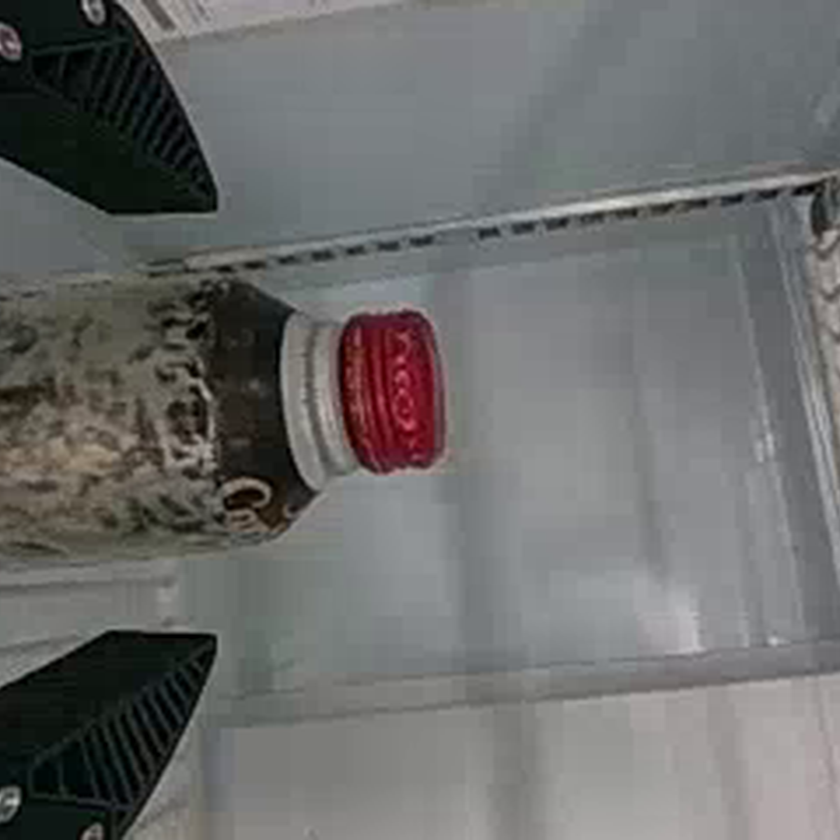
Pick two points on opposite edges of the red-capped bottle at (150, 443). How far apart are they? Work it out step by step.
Real span ≈ 6.0 cm
Endpoints: (139, 286), (159, 554)
Span in pixels = sqrt((159 - 139)^2 + (554 - 286)^2) = 269 px
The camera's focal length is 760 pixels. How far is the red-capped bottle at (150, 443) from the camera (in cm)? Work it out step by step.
Depth = focal length * real span / span in pixels = 760 * 6.0 / 269 = 17.0 cm
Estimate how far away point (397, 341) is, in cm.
17.0
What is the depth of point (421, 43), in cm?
20.0
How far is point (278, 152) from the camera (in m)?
0.242
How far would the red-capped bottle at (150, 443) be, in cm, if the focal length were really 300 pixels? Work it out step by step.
Depth = focal length * real span / span in pixels = 300 * 6.0 / 269 = 6.7 cm
